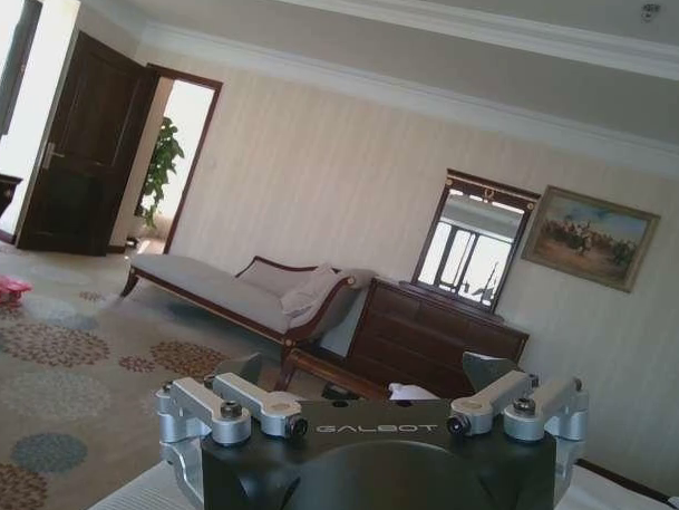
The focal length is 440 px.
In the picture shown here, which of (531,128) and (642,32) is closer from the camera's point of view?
(642,32)

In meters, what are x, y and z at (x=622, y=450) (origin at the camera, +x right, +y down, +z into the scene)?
(2.100, 1.448, 3.204)

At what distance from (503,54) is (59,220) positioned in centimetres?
406.7

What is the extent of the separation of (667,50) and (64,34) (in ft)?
14.692

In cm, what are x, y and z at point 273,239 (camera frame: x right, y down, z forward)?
(-60.3, -14.1, 405.3)

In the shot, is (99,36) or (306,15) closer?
(306,15)

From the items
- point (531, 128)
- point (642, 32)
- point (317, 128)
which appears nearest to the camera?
point (642, 32)

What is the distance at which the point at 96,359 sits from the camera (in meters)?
2.422

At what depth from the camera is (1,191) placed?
2.400 metres

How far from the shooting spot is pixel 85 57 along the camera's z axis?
3.908 metres

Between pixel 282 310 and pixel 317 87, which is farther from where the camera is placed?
pixel 317 87

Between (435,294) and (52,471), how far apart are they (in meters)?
2.767

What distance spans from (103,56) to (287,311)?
9.716 feet

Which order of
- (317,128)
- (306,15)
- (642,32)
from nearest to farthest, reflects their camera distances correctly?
(642,32) < (306,15) < (317,128)

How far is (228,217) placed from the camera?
4.193m

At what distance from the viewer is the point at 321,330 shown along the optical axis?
329.2 centimetres

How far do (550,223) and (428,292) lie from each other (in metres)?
1.077

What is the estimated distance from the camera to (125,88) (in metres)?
4.302

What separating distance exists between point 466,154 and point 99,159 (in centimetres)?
347.5

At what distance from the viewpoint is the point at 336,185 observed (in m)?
3.909

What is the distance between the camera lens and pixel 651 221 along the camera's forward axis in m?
3.209

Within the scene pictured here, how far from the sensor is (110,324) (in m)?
2.980

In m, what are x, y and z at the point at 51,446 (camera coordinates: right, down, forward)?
(-1.093, 0.729, 1.644)
